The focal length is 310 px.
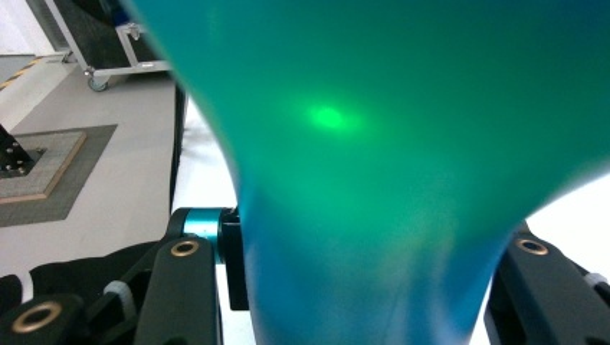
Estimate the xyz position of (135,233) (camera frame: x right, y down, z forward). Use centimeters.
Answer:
(-55.9, 20.4, 103.1)

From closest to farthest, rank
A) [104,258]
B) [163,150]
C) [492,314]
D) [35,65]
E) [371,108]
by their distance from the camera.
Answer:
[371,108] → [492,314] → [104,258] → [163,150] → [35,65]

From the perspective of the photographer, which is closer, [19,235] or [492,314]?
[492,314]

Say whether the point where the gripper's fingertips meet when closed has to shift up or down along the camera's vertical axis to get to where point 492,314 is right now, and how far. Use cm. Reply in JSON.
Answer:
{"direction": "down", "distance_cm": 2.7}

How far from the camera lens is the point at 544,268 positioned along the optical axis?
0.07 metres

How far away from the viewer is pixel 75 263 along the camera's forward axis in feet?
1.06

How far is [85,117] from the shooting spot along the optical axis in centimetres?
158.6

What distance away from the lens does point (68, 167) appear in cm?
128.9

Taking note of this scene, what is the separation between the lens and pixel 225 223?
8.6 cm

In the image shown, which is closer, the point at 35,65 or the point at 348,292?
the point at 348,292

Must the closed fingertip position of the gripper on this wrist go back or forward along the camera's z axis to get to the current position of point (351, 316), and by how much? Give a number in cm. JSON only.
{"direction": "back", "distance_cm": 4.9}

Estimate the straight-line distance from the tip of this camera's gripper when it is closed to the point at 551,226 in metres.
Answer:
0.18

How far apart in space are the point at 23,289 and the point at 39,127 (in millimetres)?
1640

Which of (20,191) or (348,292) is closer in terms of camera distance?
(348,292)

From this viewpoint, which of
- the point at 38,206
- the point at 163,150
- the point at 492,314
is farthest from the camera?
the point at 163,150

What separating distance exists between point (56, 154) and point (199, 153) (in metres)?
1.39

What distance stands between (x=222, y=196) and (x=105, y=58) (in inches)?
69.14

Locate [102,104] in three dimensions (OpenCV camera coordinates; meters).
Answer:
(-1.095, -0.368, 1.685)

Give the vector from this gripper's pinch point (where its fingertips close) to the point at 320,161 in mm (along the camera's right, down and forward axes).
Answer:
(-6, -8, -59)

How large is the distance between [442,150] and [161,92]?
6.421 ft

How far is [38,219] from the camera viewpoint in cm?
108.0

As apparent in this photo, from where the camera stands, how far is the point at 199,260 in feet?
0.22

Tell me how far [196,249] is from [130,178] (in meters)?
1.34

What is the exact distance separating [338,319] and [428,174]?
0.04 meters

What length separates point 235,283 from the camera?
0.09 meters

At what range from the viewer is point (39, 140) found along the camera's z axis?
1.38m

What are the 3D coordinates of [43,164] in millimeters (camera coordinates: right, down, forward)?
(-1046, -30, 1244)
